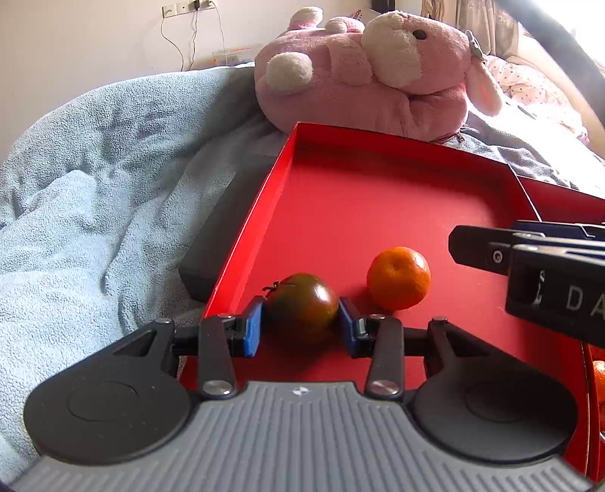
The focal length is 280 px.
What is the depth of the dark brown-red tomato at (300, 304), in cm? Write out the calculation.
Actual span: about 3.7 cm
Endpoints: (300, 272), (300, 345)
Apparent span = 345 - 272 = 73 px
Depth = focal length * actual span / apparent span = 280 * 3.7 / 73 = 14.2 cm
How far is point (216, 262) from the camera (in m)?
0.196
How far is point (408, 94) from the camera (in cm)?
36.6
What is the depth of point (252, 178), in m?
0.272
